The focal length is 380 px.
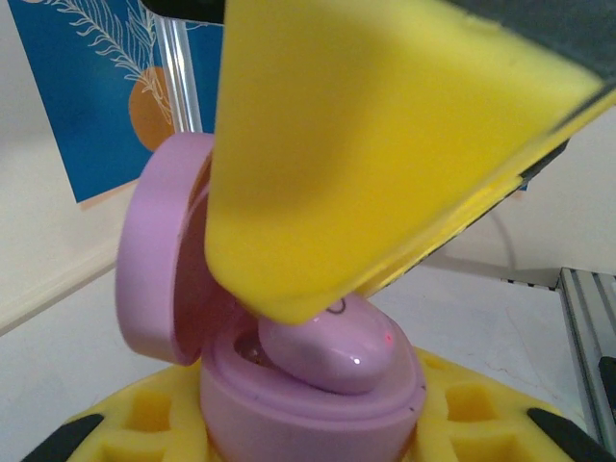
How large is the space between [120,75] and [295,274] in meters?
0.745

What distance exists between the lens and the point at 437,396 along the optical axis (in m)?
0.064

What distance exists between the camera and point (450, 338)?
1.589 ft

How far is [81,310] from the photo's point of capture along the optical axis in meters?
0.565

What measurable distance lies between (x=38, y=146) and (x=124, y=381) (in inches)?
14.39

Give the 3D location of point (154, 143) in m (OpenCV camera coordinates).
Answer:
(-0.305, -0.171, 0.746)

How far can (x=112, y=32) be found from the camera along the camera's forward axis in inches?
24.67

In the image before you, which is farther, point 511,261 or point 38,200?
point 511,261

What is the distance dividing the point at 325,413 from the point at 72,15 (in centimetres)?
71.7

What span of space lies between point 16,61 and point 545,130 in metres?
0.671

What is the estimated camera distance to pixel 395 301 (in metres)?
0.556

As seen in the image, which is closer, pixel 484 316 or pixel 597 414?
pixel 597 414

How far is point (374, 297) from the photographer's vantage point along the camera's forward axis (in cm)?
56.7

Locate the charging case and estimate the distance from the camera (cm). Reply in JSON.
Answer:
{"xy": [308, 404], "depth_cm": 5.1}

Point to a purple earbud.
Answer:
[332, 352]

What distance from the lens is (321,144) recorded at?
0.035 metres

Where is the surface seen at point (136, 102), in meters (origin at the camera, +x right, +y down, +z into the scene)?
(-0.317, -0.235, 0.691)

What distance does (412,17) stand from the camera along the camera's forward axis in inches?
1.17

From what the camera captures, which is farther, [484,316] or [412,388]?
[484,316]
